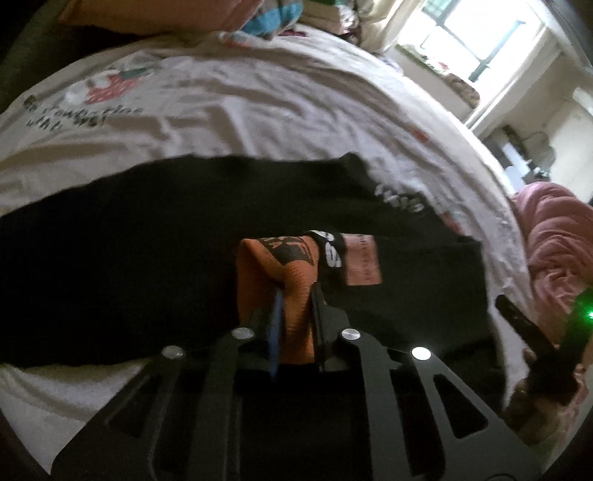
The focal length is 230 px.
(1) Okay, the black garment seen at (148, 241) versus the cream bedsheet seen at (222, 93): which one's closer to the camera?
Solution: The black garment.
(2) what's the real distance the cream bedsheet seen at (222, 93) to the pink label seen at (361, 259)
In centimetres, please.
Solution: 26.2 centimetres.
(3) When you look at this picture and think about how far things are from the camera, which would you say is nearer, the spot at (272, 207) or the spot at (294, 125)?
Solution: The spot at (272, 207).
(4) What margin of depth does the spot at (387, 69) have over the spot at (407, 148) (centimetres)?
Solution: 60.2 centimetres.
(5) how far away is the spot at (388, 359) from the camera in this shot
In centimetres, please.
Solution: 6.4 centimetres.
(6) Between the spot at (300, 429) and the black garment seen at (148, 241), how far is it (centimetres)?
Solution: 15.2 centimetres.
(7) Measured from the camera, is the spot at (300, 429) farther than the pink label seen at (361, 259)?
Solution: Nope.
